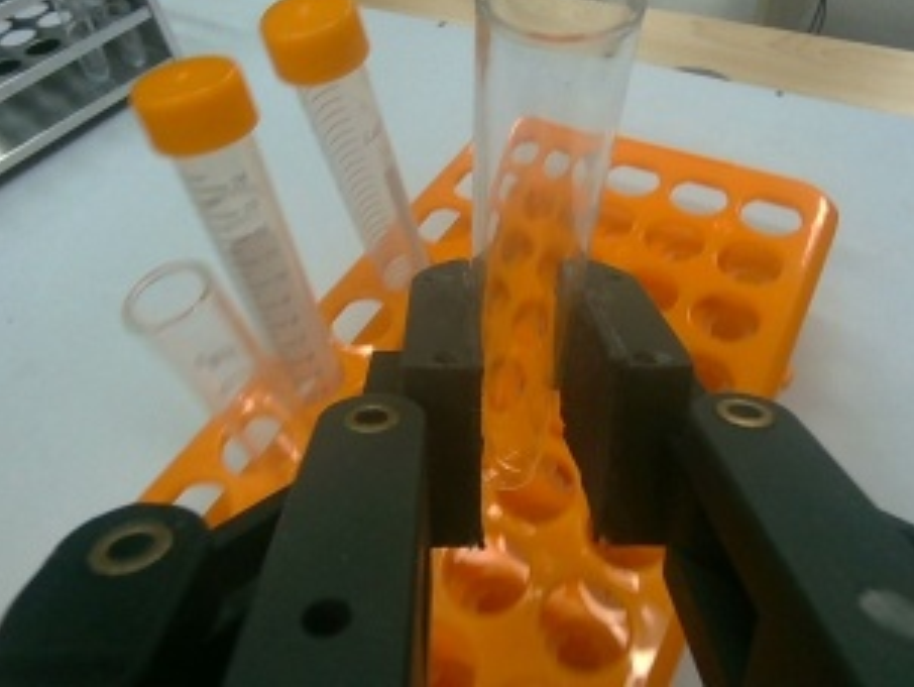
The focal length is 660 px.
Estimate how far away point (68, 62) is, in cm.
34.0
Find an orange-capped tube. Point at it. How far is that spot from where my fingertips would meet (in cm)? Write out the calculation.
Where the fingertips would meet: pixel (523, 361), depth ≈ 11.2 cm
Orange-capped tube: pixel (189, 98), depth ≈ 11.7 cm
Ahead = object depth − fingertip depth = 11.7 − 11.2 = 0.5 cm
Right of the fingertips ≈ -5.9 cm
Down from the fingertips ≈ -4.7 cm
Distance = √(ahead² + right² + down²) = √(0.5² + (-5.9)² + (-4.7)²) = 7.6 cm
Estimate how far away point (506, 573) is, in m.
0.140
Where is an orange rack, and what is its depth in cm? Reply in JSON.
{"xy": [549, 603], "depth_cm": 13.4}
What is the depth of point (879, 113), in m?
0.303
